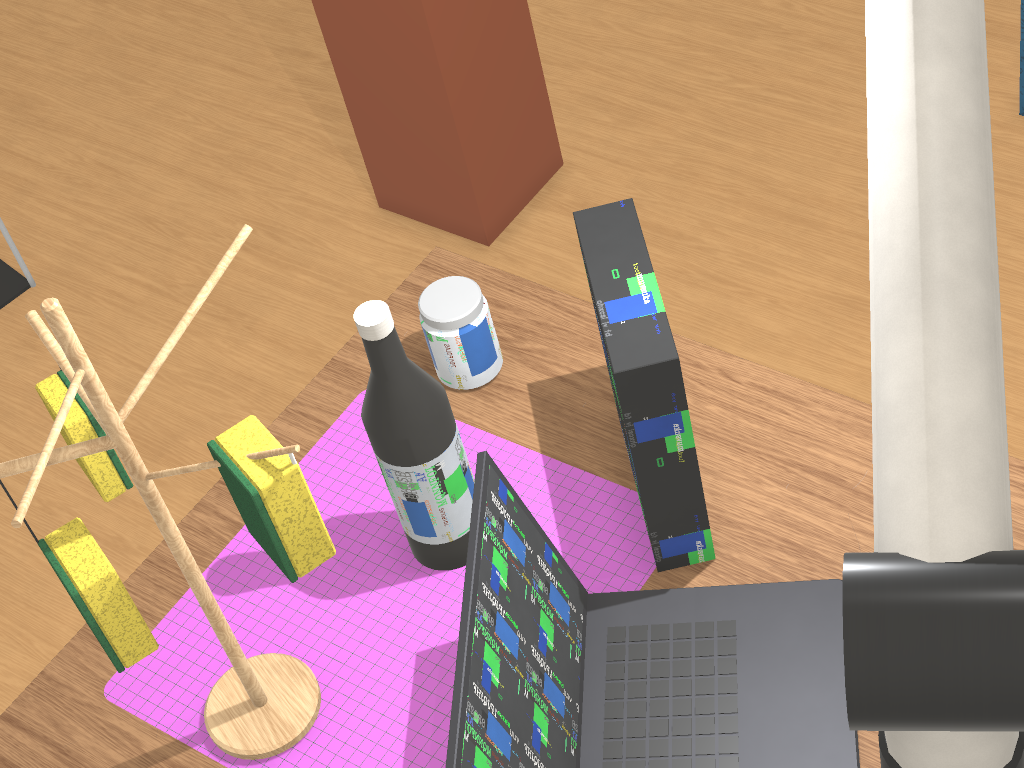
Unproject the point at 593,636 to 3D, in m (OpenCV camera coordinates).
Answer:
(0.071, 0.219, 1.582)

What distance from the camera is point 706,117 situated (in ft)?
11.003

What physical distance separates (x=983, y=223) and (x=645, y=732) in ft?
2.360

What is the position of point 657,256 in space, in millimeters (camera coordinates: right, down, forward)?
(249, -219, 3131)

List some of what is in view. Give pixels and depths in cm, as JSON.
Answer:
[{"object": "jar", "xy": [460, 332], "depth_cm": 176.3}]

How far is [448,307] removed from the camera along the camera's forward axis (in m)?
1.763

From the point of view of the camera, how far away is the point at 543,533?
1.551m

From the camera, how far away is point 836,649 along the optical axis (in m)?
1.527

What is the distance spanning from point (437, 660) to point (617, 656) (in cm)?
16.4

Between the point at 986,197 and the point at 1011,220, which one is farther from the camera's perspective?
the point at 1011,220

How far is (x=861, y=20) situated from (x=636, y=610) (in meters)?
2.138

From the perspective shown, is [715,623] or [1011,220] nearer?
[715,623]

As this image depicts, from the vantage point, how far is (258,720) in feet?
5.209

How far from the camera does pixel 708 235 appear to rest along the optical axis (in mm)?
3142

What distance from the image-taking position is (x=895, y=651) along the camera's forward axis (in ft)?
2.601

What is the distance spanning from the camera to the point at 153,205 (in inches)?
137.41

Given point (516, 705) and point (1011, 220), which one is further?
point (1011, 220)

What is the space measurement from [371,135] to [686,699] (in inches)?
73.18
